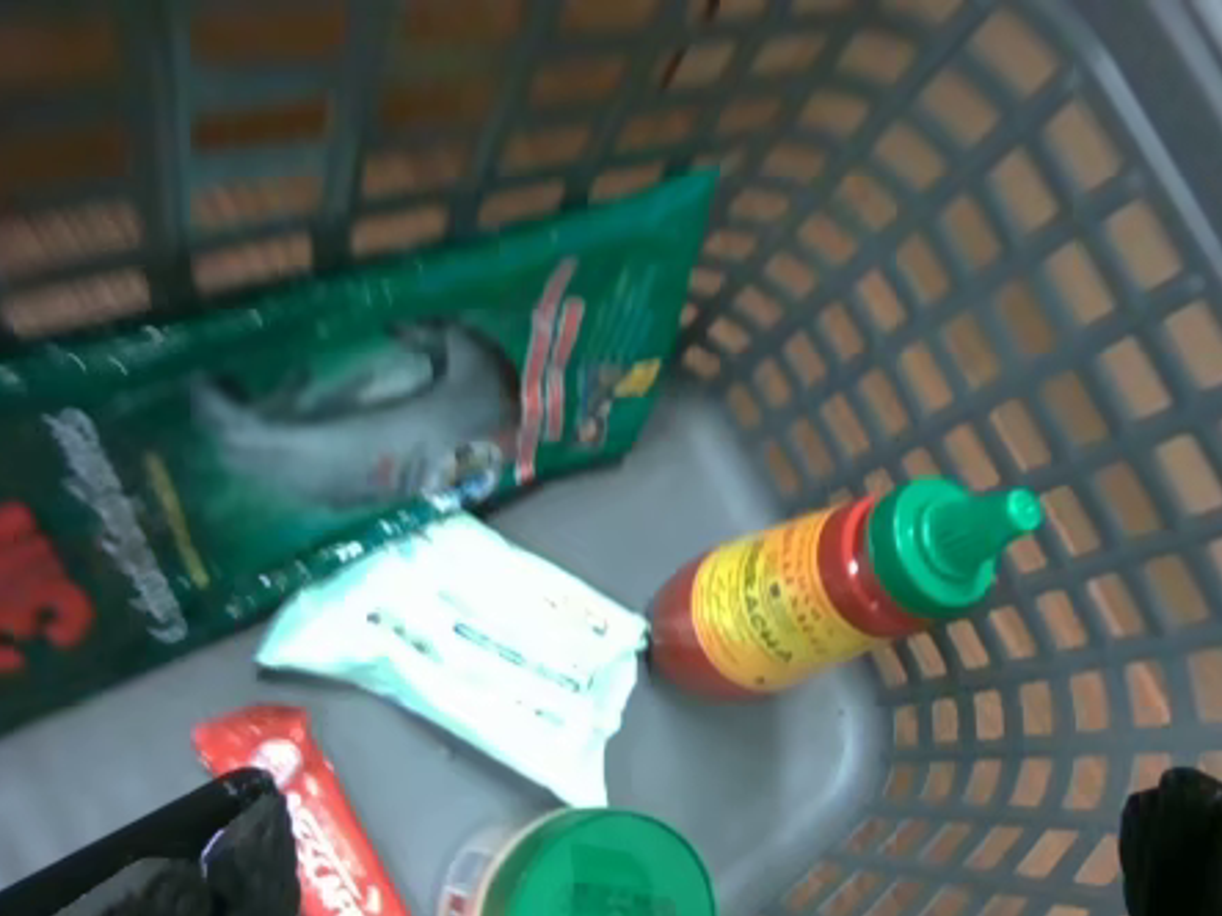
> Can the hand, opened 3 cm, get around the bottle located at [839, 580]?
nope
> Which is farther from the spot the photo was taken from, the green packet or the bottle located at [839, 580]? Answer in a sentence.
That would be the bottle.
